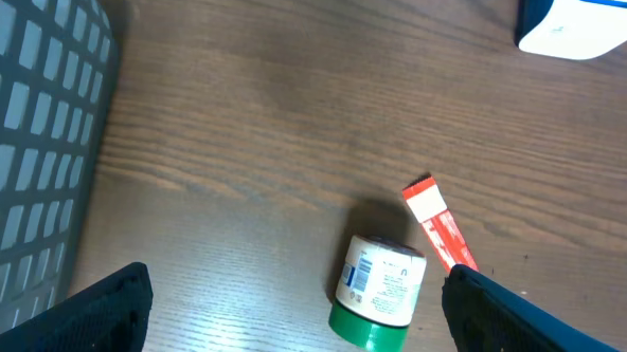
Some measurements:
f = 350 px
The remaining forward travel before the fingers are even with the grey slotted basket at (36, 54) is 14 centimeters.
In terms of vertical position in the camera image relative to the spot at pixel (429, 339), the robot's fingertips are further up.
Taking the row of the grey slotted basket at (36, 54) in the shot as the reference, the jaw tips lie below it.
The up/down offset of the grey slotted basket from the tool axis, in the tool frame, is 4 centimeters up.
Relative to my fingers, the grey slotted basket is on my left.
